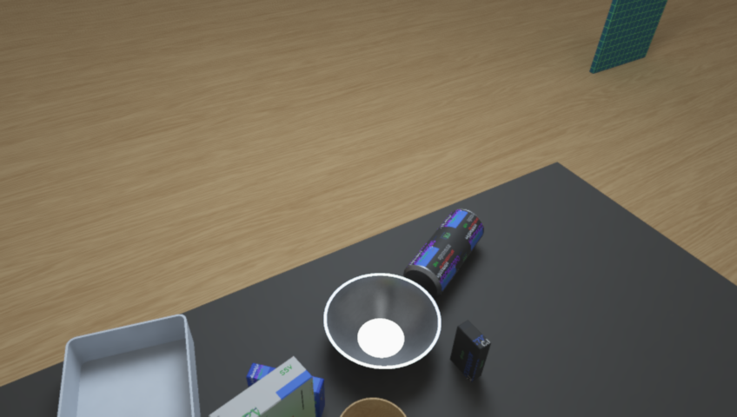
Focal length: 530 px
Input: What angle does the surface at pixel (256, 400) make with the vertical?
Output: approximately 90 deg
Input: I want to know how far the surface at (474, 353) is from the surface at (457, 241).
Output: approximately 165 millimetres
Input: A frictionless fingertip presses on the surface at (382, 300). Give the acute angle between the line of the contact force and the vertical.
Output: approximately 42 deg
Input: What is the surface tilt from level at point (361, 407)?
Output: approximately 90 deg
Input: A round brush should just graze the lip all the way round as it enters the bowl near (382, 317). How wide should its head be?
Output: approximately 125 millimetres
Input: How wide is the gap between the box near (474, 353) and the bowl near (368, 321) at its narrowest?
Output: approximately 17 millimetres
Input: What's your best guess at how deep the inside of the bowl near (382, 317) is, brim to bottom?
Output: approximately 38 millimetres
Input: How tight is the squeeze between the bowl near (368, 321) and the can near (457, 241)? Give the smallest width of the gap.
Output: approximately 13 millimetres
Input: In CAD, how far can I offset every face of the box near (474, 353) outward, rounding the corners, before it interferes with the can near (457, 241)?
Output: approximately 70 millimetres
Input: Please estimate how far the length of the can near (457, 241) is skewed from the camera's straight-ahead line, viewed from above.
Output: approximately 32 deg
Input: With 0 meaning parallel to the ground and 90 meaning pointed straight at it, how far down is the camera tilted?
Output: approximately 41 deg
